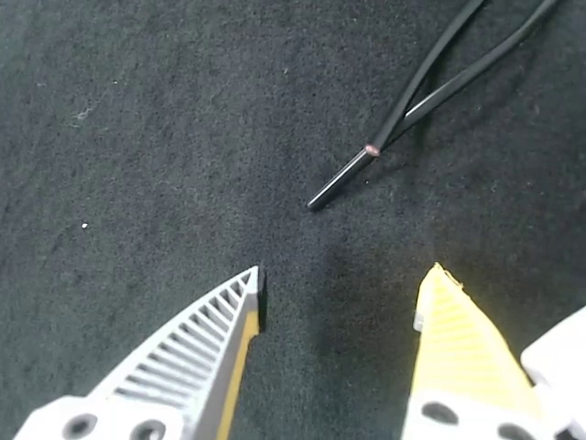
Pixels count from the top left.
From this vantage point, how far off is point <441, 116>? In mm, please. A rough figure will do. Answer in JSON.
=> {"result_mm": 147}
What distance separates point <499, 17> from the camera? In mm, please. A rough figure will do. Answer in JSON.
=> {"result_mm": 148}
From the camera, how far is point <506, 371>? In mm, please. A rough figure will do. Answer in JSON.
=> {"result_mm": 83}
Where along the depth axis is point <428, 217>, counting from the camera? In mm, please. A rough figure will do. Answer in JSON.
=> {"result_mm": 141}
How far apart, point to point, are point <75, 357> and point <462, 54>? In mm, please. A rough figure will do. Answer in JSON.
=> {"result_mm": 185}
